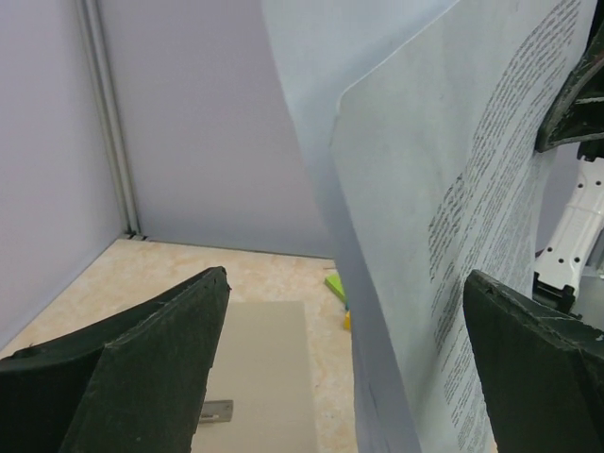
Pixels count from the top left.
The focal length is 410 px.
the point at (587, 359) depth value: 68 millimeters
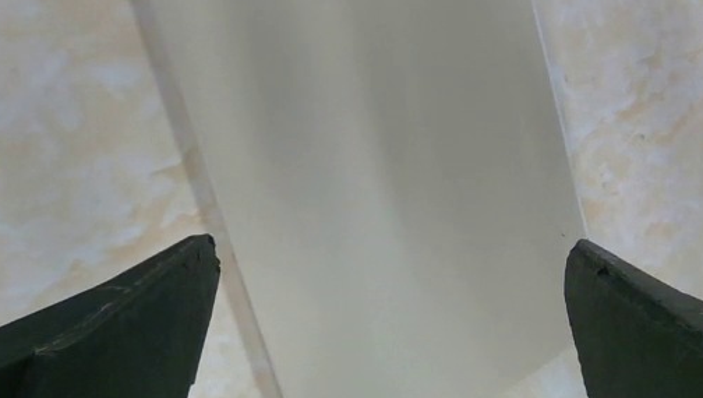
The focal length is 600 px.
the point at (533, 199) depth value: 406 millimeters
